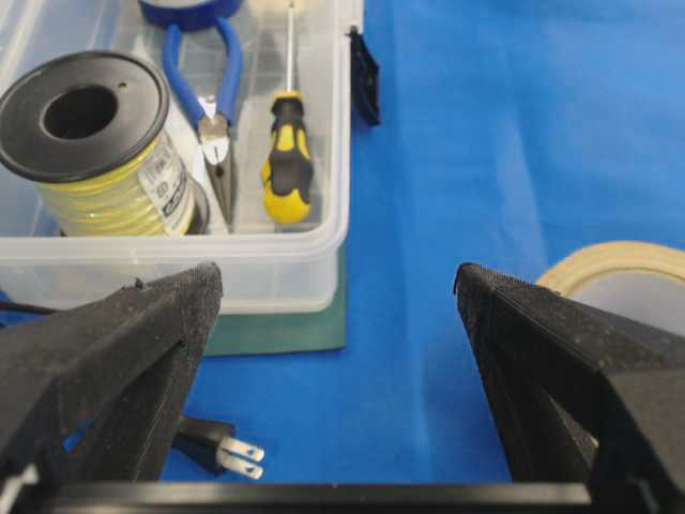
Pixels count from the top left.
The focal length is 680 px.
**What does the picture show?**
A gripper's two dark fingers reach over a blue surface with an open clear bin of tools and wire, a black power plug and a roll of tape.

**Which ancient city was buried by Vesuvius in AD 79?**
Pompeii

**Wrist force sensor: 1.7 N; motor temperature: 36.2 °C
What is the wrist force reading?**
1.7 N

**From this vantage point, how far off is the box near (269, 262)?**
Seen from the camera, the box near (269, 262) lies at a depth of 288 mm.

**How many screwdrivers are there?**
One

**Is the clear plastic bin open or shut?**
The clear plastic bin is open.

